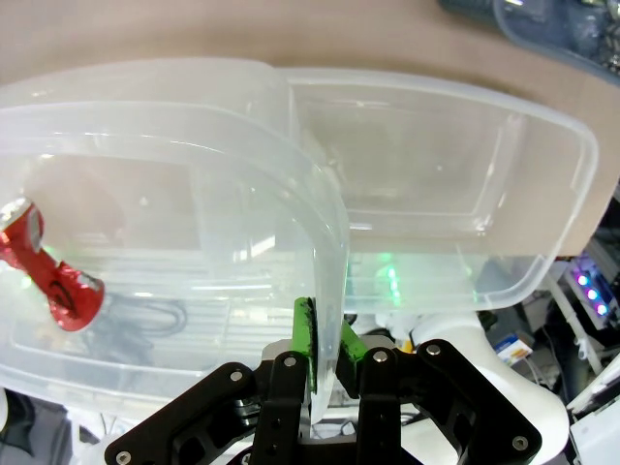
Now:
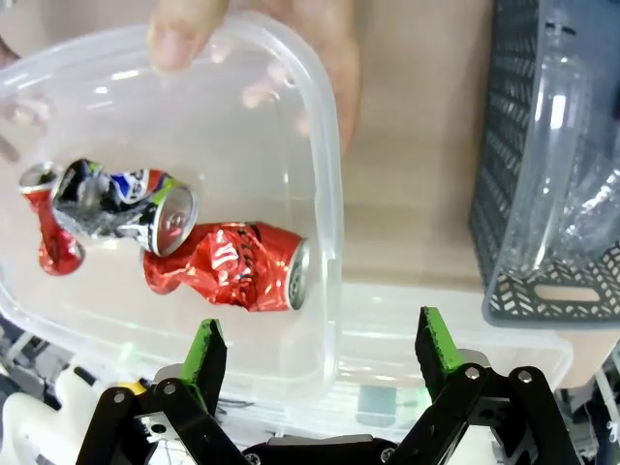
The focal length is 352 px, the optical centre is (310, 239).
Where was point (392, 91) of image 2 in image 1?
out of view
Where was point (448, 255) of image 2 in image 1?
[415, 29]
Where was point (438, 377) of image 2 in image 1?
on the gripper
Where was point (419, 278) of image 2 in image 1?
[381, 62]
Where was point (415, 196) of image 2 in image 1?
out of view
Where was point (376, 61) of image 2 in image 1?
out of view
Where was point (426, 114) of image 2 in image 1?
out of view
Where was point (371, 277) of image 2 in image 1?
[316, 62]
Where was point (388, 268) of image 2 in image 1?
[339, 47]
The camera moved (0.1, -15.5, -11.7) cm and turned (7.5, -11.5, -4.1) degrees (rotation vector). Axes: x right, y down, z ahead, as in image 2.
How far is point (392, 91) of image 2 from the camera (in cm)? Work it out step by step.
In image 1: out of view, so can't triangulate
Estimated depth ≈ 29.3 cm
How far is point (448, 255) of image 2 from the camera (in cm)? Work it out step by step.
In image 1: (415, 29)
Lens distortion: too large to triangulate
Estimated depth ≈ 36.7 cm
